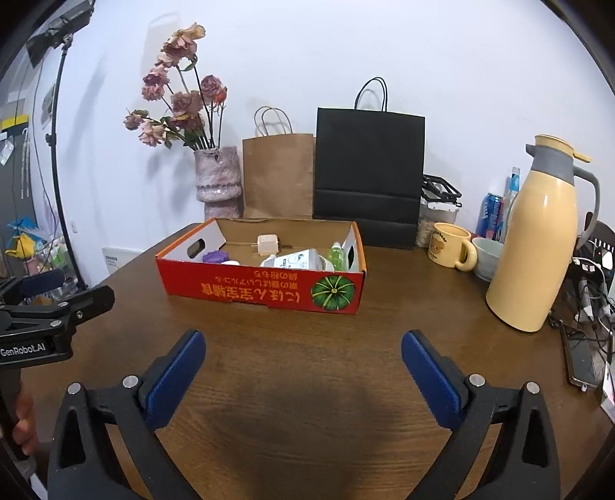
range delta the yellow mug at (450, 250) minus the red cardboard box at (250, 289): 113 millimetres.
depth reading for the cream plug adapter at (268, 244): 490 millimetres.
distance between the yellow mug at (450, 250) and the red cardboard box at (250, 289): 413 millimetres.
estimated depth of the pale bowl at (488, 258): 372 millimetres.
